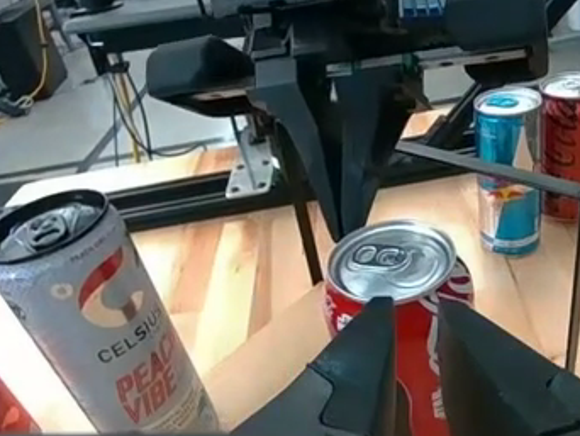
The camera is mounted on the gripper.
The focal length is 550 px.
**Question:** Would the tall can at (65, 272) need a longer hook than the cola can at (577, 119) to pull it in to the camera?
**Answer:** No

**Question:** Listing them right to left as the camera sees them, which should I name first, the cola can at (577, 119) or the tall can at (65, 272)?
**Answer:** The cola can

**Question:** If the tall can at (65, 272) slid steadily rightward across the picture while the cola can at (577, 119) stayed put, would their side-to-side gap shrink at first?
**Answer:** Yes

**Question:** To bring the camera into contact with one of the tall can at (65, 272) or the cola can at (577, 119), which needs less travel?
**Answer:** The tall can

